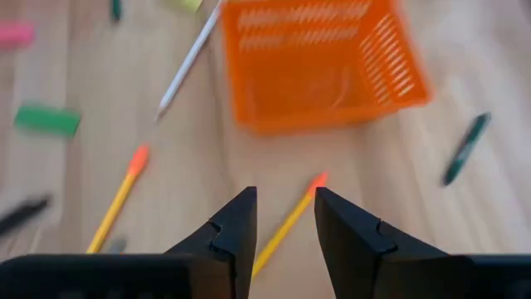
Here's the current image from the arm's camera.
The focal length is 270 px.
Q1. From the camera's view, which side of the gripper, right or left, is opposite the side the pink eraser at (17, 34) is on?
A1. right

Q2. Taking min over x of the image's centre point and the pink eraser at (17, 34), which would be picked, the centre or the object?
A2. the object

Q3. From the camera's point of view, which way should the gripper move to reach the green eraser at (46, 118), right or left?
A3. left

